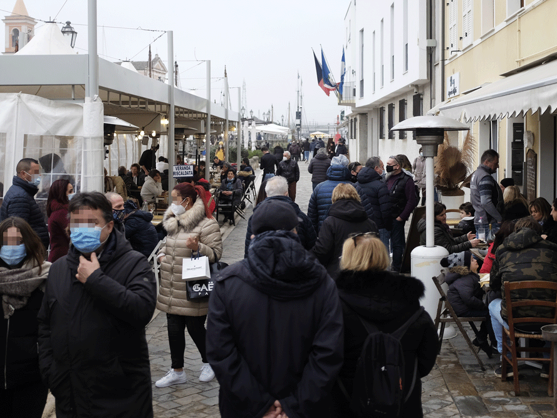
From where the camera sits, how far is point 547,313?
549 centimetres

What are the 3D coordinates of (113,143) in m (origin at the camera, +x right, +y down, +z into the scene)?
(-5.55, -2.21, 22.07)

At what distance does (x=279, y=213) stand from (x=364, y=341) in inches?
33.8

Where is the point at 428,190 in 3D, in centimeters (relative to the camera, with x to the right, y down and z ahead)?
(167, -21, 726)

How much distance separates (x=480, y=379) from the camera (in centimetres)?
597

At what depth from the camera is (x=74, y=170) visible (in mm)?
9354

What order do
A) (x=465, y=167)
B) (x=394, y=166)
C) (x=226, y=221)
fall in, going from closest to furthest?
(x=394, y=166) → (x=465, y=167) → (x=226, y=221)

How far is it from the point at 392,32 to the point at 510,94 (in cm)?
2028

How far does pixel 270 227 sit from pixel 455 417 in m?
2.63

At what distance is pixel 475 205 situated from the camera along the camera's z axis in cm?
919

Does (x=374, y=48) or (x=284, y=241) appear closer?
(x=284, y=241)

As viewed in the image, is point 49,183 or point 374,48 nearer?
point 49,183

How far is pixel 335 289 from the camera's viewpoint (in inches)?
120

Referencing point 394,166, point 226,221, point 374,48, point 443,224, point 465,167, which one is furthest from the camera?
point 374,48

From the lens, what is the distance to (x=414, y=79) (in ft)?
68.6

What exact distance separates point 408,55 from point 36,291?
67.1 feet

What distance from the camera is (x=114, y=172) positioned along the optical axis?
22.2 metres

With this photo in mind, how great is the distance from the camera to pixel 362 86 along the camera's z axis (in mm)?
34985

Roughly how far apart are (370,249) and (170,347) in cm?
322

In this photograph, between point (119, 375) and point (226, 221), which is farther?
point (226, 221)

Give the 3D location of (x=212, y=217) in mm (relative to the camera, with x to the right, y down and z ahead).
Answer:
(-635, 78, 6264)

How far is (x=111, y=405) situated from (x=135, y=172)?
15.5 metres

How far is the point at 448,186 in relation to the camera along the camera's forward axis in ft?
48.5
